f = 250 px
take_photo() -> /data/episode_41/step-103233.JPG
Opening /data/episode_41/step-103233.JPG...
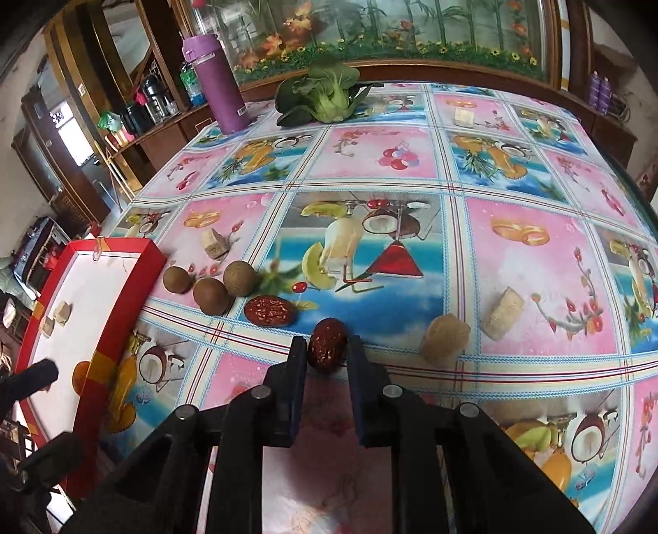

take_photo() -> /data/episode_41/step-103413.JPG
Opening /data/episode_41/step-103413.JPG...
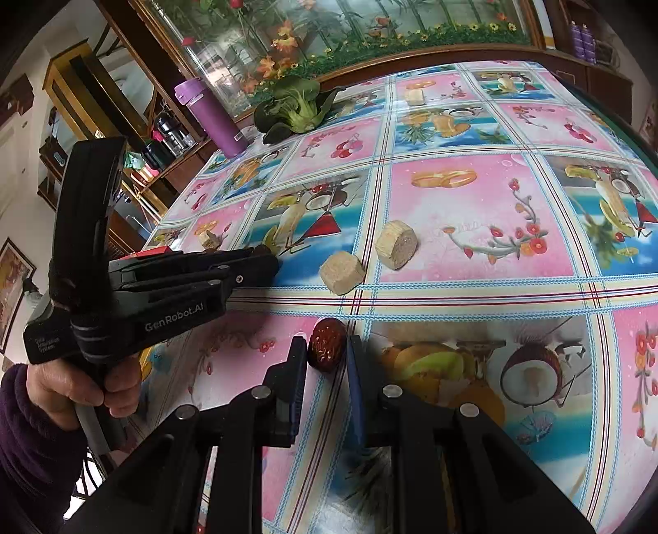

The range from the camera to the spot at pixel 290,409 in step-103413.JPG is 0.073m.
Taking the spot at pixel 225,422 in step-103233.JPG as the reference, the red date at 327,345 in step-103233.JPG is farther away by 0.057m.
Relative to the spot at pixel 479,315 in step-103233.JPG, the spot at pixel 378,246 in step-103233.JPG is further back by 0.043m.
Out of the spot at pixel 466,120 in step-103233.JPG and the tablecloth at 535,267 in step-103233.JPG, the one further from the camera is the spot at pixel 466,120 in step-103233.JPG.
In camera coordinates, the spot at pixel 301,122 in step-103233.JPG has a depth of 0.330m.
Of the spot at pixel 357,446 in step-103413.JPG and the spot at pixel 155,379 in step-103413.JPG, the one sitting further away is the spot at pixel 155,379 in step-103413.JPG.
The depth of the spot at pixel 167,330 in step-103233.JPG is 0.162m.
